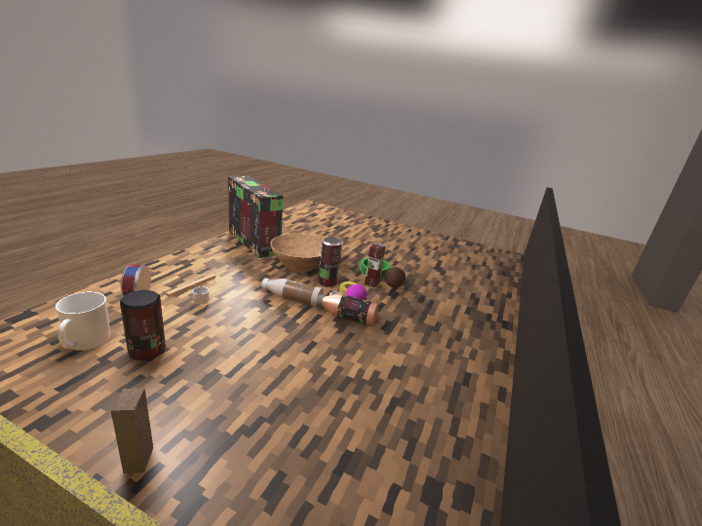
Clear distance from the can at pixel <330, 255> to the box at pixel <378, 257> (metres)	0.082
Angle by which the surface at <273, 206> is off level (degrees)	90
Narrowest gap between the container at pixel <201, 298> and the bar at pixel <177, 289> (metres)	0.050
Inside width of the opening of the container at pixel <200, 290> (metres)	0.035
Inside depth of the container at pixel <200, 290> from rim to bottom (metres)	0.025
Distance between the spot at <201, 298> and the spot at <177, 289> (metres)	0.086
